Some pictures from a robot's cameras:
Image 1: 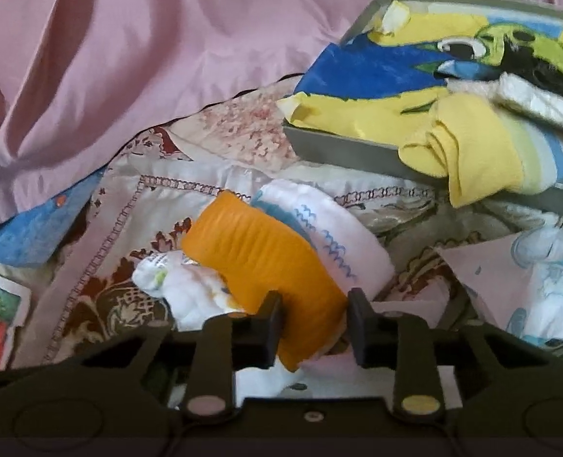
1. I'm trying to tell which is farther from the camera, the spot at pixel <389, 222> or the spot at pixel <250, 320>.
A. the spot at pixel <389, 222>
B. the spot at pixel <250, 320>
A
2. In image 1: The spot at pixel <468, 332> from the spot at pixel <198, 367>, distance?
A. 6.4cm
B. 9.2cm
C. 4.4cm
A
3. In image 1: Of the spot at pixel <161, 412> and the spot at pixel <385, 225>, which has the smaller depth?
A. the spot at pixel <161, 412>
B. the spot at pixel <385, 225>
A
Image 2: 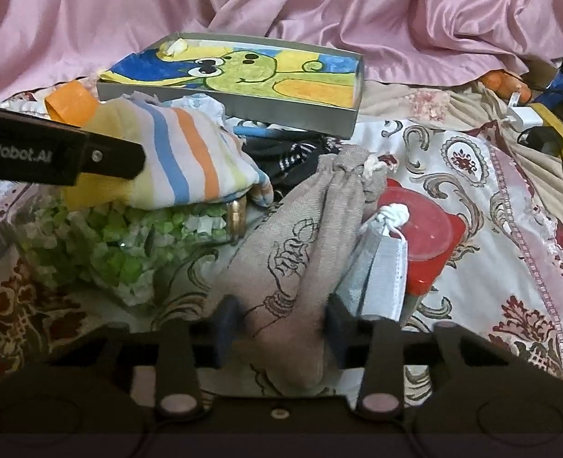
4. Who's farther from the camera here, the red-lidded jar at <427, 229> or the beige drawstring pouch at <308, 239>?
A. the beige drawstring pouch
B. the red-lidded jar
B
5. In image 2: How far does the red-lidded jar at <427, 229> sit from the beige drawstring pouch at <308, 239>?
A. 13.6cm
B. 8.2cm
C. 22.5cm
B
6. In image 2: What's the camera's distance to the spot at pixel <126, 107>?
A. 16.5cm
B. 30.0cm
A
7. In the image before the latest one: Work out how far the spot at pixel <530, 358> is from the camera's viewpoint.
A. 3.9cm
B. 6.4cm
B
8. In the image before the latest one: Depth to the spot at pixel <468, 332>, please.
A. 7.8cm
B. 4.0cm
A
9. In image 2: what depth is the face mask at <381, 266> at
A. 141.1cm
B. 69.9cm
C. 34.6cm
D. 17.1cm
D
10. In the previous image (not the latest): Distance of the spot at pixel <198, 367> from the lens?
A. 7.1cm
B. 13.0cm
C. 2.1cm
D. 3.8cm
A
